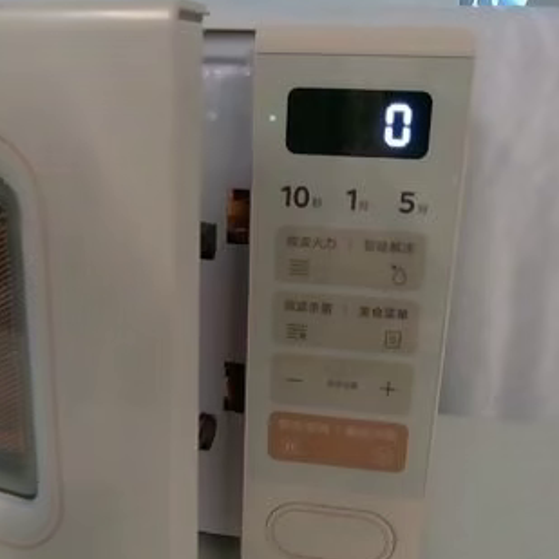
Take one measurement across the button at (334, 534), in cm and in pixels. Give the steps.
Real span ≈ 5.6 cm
Endpoints: (269, 527), (395, 542)
Apparent span = √((395 - 269)² + (542 - 527)²) = 127 px
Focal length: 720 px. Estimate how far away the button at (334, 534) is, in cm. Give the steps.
Distance = focal length × real span / apparent span = 720 × 5.6 / 127 = 31.7 cm
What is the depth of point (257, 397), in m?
0.303
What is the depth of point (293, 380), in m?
0.298
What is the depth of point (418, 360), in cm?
28.6
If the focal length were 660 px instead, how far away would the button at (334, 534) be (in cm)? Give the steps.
Distance = focal length × real span / apparent span = 660 × 5.6 / 127 = 29.1 cm
